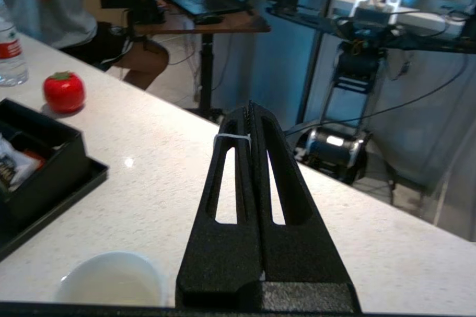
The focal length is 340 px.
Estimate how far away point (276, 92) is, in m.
1.841
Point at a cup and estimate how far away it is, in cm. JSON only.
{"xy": [116, 279], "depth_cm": 29.9}
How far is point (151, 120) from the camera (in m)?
0.649
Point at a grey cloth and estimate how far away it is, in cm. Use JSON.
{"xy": [55, 21], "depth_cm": 124.5}
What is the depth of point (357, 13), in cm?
109.8
